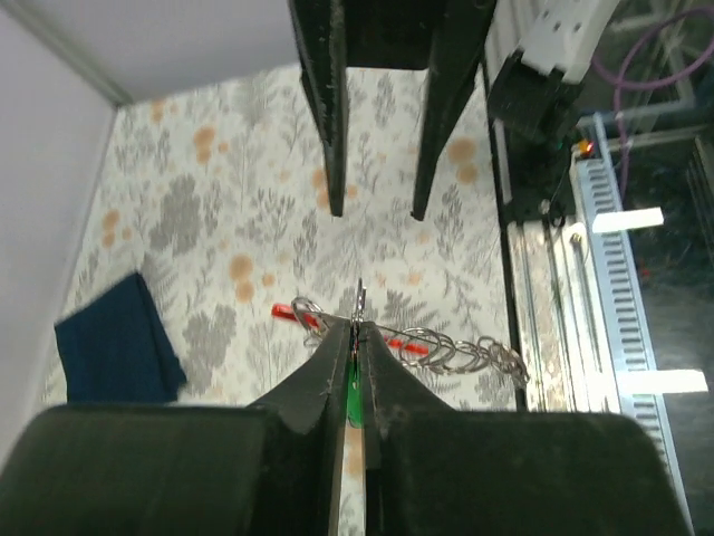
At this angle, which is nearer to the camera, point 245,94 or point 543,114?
point 543,114

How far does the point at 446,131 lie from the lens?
16.0 cm

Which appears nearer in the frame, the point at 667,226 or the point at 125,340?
the point at 667,226

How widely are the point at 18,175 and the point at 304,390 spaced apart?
834 millimetres

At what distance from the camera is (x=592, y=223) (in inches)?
20.02

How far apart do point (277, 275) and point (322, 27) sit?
48.8 centimetres

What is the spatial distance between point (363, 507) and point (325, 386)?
1.487ft

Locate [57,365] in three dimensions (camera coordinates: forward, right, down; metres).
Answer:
(0.683, -0.481, 0.146)

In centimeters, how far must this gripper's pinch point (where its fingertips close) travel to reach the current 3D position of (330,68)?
9.1

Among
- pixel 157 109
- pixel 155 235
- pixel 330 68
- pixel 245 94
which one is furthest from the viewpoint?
pixel 157 109

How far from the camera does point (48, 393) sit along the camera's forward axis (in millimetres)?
669

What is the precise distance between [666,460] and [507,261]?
0.834ft

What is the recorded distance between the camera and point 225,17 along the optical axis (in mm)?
730

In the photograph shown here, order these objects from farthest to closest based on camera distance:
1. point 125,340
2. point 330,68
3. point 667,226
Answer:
point 125,340
point 667,226
point 330,68

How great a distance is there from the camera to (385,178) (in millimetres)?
618

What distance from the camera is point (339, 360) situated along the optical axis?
10.5cm

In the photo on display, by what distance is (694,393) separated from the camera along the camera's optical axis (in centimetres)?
42.3

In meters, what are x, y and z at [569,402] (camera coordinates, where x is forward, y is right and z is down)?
(0.452, 0.220, 0.135)

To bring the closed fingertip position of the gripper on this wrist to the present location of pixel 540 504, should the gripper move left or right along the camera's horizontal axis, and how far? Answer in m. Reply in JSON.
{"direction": "right", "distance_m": 0.017}

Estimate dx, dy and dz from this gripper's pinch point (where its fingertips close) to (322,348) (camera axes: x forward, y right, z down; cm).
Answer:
(-3.6, -0.6, 0.1)

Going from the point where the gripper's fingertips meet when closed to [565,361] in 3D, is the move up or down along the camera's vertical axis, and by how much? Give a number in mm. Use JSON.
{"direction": "down", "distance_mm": 76}

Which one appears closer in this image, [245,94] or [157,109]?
[245,94]

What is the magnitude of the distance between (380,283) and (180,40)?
1.948 ft

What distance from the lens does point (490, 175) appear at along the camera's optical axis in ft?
1.873

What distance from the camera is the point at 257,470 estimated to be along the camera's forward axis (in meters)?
0.035

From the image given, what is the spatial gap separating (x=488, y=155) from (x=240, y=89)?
0.466m

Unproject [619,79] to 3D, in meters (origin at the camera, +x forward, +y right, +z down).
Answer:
(0.550, 0.334, -0.249)
